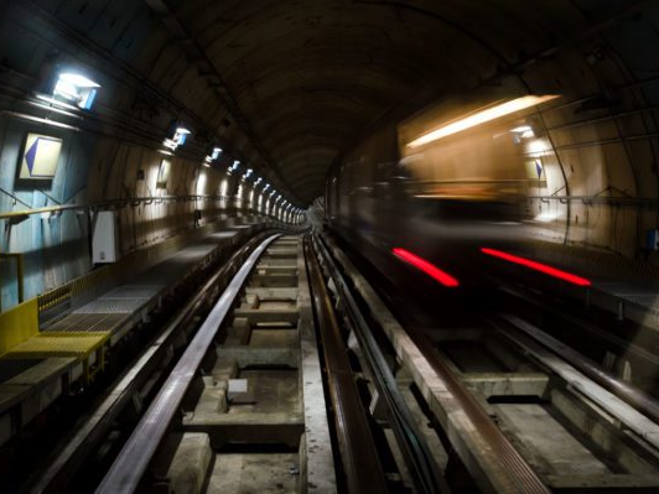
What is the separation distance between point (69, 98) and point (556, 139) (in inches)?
389

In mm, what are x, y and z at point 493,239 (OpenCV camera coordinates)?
(2087, -95, 7662)

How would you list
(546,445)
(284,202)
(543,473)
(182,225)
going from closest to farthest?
(543,473)
(546,445)
(182,225)
(284,202)

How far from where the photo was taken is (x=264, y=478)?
4.83m

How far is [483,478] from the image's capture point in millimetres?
4234

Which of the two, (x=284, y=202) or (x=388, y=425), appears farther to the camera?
(x=284, y=202)

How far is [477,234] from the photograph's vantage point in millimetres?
7612

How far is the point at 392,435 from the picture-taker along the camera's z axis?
571 centimetres

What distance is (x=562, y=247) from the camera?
552 inches

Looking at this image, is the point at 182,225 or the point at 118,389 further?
the point at 182,225

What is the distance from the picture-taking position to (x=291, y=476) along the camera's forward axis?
487 centimetres

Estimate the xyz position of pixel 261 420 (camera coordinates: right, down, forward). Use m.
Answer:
(-0.60, 1.54, 5.32)

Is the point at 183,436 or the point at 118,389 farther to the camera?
the point at 118,389

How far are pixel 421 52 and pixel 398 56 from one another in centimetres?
74

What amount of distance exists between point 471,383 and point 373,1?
23.8 ft

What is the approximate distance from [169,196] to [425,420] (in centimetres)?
1003

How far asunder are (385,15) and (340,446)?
876 centimetres

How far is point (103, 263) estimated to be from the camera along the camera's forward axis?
30.5ft

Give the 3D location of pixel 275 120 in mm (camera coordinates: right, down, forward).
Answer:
(-1863, -4366, 20688)

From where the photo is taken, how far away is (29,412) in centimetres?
509

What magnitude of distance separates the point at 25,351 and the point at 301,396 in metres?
2.95

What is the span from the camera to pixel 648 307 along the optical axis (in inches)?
333

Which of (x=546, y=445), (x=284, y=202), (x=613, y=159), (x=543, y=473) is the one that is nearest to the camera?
(x=543, y=473)
